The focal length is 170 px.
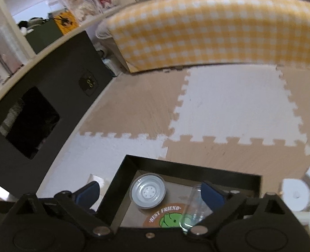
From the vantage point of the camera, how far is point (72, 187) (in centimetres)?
32.8

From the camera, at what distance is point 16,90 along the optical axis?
12.27 inches

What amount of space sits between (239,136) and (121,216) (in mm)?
253

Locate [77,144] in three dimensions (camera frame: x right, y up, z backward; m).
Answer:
(-0.217, -0.051, -0.432)

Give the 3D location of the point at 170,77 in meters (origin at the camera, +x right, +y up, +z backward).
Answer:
(0.049, 0.152, -0.508)

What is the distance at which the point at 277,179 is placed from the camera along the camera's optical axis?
20.0cm

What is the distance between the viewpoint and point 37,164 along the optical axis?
37.3 cm

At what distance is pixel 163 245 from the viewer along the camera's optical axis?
45 millimetres

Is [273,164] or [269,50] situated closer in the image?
[273,164]

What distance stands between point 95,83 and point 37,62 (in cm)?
25.6

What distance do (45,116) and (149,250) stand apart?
20.76 inches

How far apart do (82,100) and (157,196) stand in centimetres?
43.5

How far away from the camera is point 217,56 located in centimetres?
45.2

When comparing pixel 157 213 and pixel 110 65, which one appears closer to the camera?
pixel 157 213

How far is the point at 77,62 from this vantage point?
494mm

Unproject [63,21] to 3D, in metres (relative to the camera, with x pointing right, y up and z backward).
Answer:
(-0.323, 0.384, -0.440)

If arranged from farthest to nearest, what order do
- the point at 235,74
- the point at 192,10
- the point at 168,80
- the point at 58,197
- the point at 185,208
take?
the point at 168,80, the point at 235,74, the point at 192,10, the point at 185,208, the point at 58,197

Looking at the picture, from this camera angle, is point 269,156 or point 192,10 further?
point 192,10

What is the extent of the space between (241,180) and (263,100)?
0.235 m

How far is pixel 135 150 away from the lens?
1.134ft

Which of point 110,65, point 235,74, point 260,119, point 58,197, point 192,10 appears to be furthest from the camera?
point 110,65

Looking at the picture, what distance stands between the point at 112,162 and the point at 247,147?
0.896 feet

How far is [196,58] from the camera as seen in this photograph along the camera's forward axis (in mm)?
484
